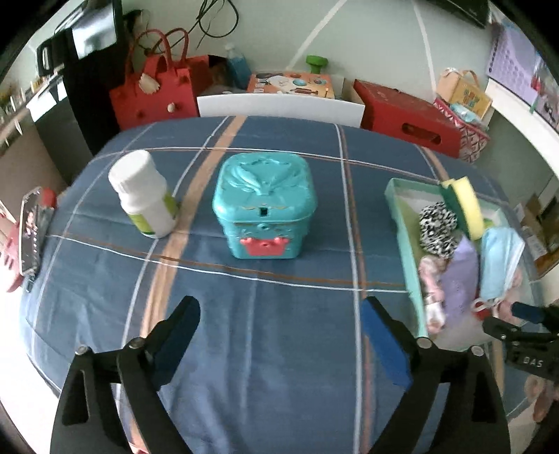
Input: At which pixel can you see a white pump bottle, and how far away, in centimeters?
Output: not in the image
Input: For my depth test, please say which of the surface at <336, 126> and the teal lidded box is the farther object.
Output: surface at <336, 126>
Input: Locate the white bottle and estimate the distance from the camera (centimeters).
Output: <143, 195>, 19.0 centimeters
